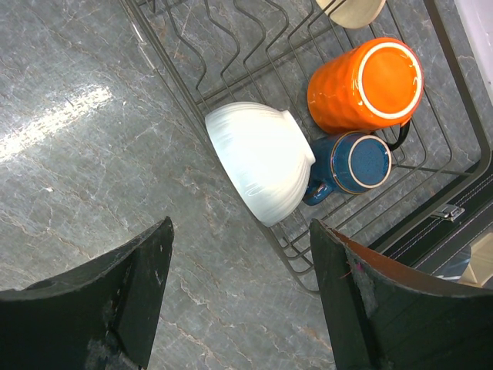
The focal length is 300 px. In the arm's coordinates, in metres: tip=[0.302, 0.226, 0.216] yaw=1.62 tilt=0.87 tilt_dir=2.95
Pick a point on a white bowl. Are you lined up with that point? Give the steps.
White bowl: at (261, 161)
Where the gripper would land, going straight down: (192, 199)
Offset right in the image ~ 0.037 m
Offset up in the image ~ 0.037 m
Image right, in the arm's axes = (cos(yaw), sin(yaw)) = (cos(1.62), sin(1.62)) = (-0.049, 0.999)
Image up, in the arm's axes = (-sin(yaw), cos(yaw)) = (-0.999, -0.049)
Move = offset right * image right + offset up * image up = 0.037 * (-0.049, 0.999) + 0.037 * (-0.999, -0.049) = (-0.039, 0.035) m
New position = tip + move = (0.302, 0.226) + (-0.039, 0.035) = (0.263, 0.261) m
Length of the move = sqrt((-0.039)**2 + 0.035**2) = 0.052 m
Lined up (within 0.02 m)? 0.052 >= 0.02, so no
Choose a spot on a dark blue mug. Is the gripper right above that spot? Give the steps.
Dark blue mug: at (356, 163)
Where the gripper would land, going straight down: (192, 199)
Offset right in the image ~ 0.139 m
Offset up in the image ~ 0.037 m
Image right, in the arm's axes = (cos(yaw), sin(yaw)) = (cos(1.62), sin(1.62)) = (-0.049, 0.999)
Image up, in the arm's axes = (-sin(yaw), cos(yaw)) = (-0.999, -0.049)
Move = offset right * image right + offset up * image up = 0.139 * (-0.049, 0.999) + 0.037 * (-0.999, -0.049) = (-0.044, 0.137) m
New position = tip + move = (0.302, 0.226) + (-0.044, 0.137) = (0.258, 0.363) m
Length of the move = sqrt((-0.044)**2 + 0.137**2) = 0.144 m
Lined up (within 0.02 m)? 0.144 >= 0.02, so no
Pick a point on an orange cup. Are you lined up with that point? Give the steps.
Orange cup: at (362, 86)
Where the gripper would land, going straight down: (192, 199)
Offset right in the image ~ 0.138 m
Offset up in the image ~ 0.106 m
Image right, in the arm's axes = (cos(yaw), sin(yaw)) = (cos(1.62), sin(1.62)) = (-0.049, 0.999)
Image up, in the arm's axes = (-sin(yaw), cos(yaw)) = (-0.999, -0.049)
Move = offset right * image right + offset up * image up = 0.138 * (-0.049, 0.999) + 0.106 * (-0.999, -0.049) = (-0.113, 0.133) m
New position = tip + move = (0.302, 0.226) + (-0.113, 0.133) = (0.189, 0.359) m
Length of the move = sqrt((-0.113)**2 + 0.133**2) = 0.175 m
Lined up (within 0.02 m)? 0.175 >= 0.02, so no
